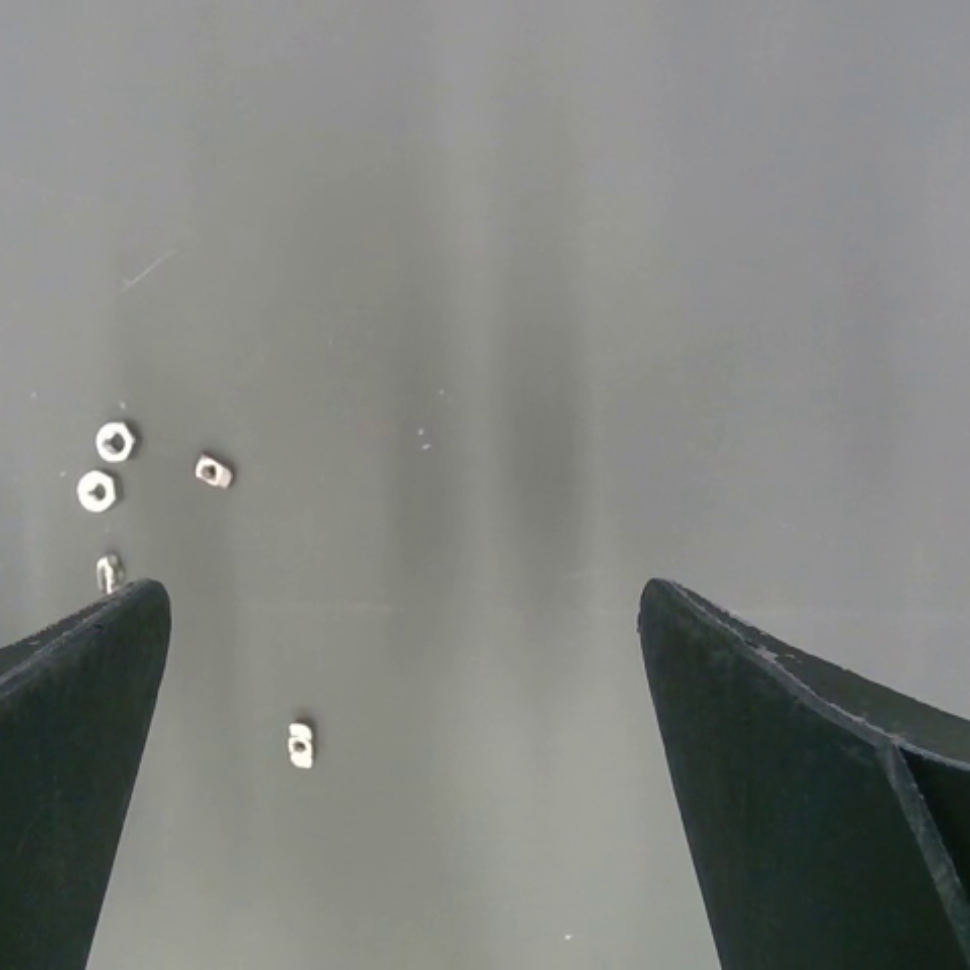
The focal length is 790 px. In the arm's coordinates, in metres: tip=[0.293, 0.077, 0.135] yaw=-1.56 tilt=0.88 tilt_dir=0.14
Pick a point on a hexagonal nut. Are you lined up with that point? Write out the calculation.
Hexagonal nut: pixel (114, 439)
Spot straight below the gripper: (462, 549)
Gap right in the image: about -0.127 m
Gap up in the image: about 0.038 m
Image right, in the arm's axes = (cos(yaw), sin(yaw)) = (cos(-1.56), sin(-1.56)) = (0.011, -1.000)
Image up, in the arm's axes = (-sin(yaw), cos(yaw)) = (1.000, 0.011)
Move = gap right * image right + gap up * image up = -0.127 * (0.011, -1.000) + 0.038 * (1.000, 0.011) = (0.037, 0.127) m
New position = tip + move = (0.293, 0.077) + (0.037, 0.127) = (0.330, 0.204) m
Length of the move = sqrt(0.037^2 + 0.127^2) = 0.132 m
Lined up (within 0.02 m)? 0.132 >= 0.02, so no
